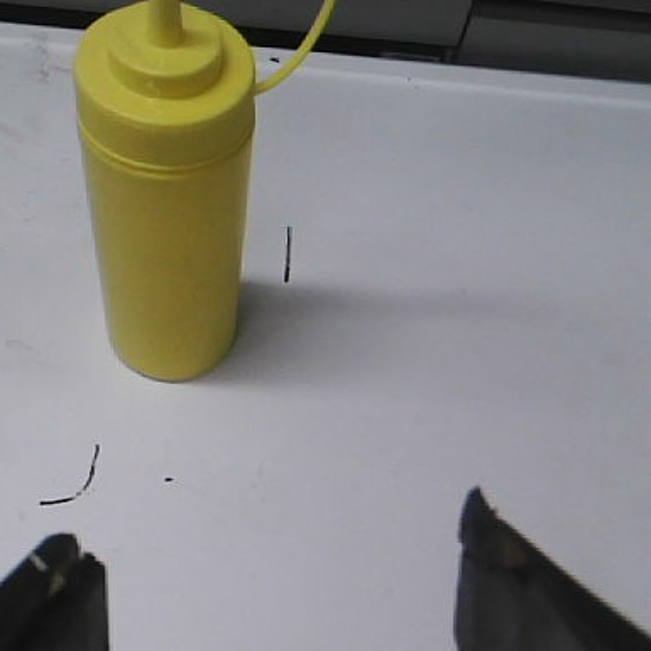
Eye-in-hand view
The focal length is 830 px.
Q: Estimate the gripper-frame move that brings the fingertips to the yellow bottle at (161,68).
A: left by 3.6 cm, up by 6.5 cm, forward by 18.1 cm
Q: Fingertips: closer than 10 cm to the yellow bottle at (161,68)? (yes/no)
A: no
